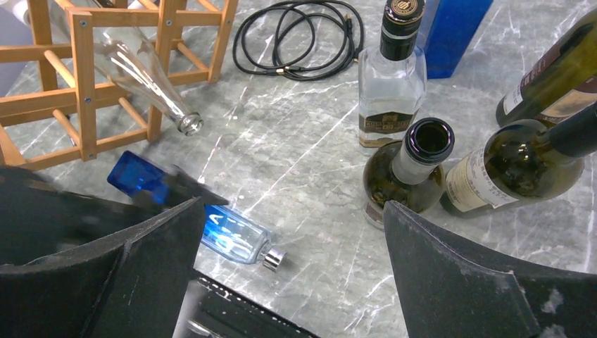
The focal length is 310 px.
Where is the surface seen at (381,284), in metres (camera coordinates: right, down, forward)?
(0.111, 0.167, 0.433)

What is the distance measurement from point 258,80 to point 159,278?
487mm

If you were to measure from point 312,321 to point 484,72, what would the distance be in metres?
0.467

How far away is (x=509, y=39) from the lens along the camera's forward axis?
0.494m

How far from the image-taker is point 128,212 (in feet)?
0.817

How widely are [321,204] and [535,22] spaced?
0.459 m

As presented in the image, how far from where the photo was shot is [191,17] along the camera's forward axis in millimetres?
441

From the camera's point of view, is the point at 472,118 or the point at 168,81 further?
the point at 472,118

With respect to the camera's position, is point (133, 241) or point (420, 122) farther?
point (420, 122)

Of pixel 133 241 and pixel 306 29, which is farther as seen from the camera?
pixel 306 29

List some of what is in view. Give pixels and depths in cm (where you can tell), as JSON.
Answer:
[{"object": "uncorked dark green wine bottle", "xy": [412, 170], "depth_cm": 20.8}, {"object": "labelled green bottle", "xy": [514, 165], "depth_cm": 25.8}, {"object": "clear bottle", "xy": [143, 74]}]

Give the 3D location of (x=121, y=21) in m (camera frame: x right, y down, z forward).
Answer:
(-0.228, -0.182, 0.377)

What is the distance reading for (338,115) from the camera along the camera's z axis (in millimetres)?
509

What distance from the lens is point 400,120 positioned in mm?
340

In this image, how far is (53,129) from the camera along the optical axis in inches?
23.57

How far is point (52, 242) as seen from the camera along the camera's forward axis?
203 mm

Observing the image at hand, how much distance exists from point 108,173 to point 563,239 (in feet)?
2.398

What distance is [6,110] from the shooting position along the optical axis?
0.350m
